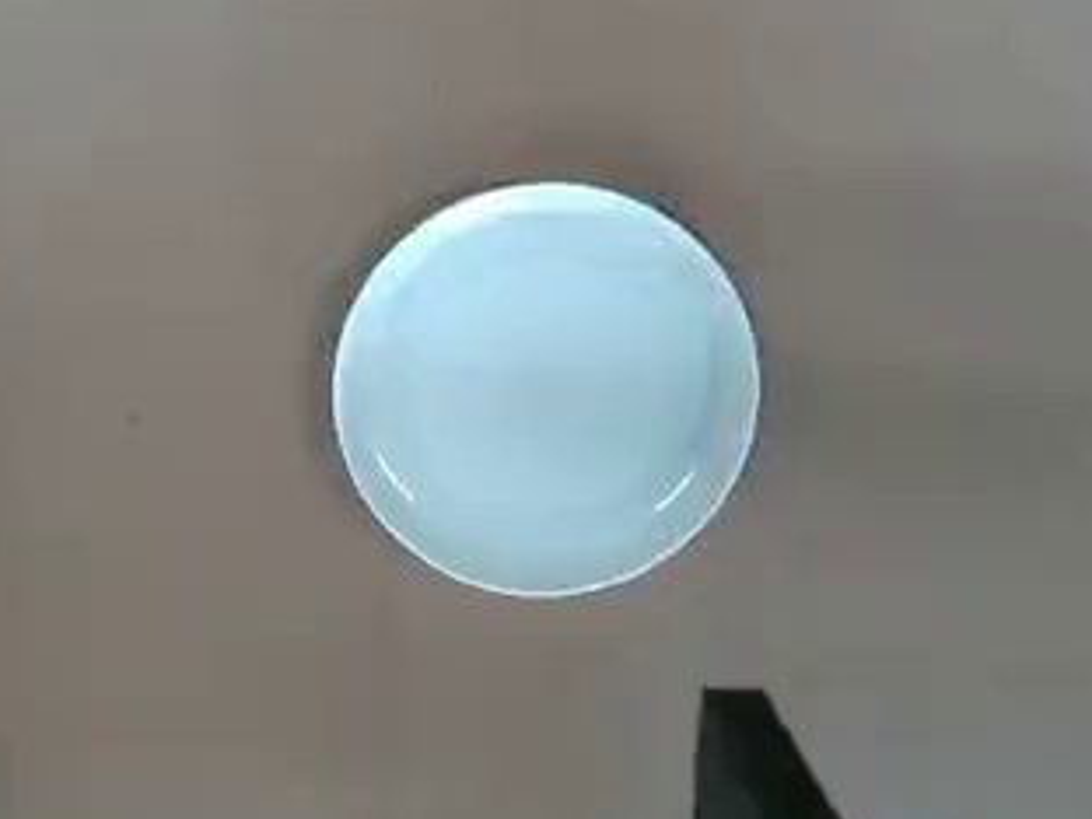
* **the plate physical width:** 18 cm
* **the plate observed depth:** 60 cm
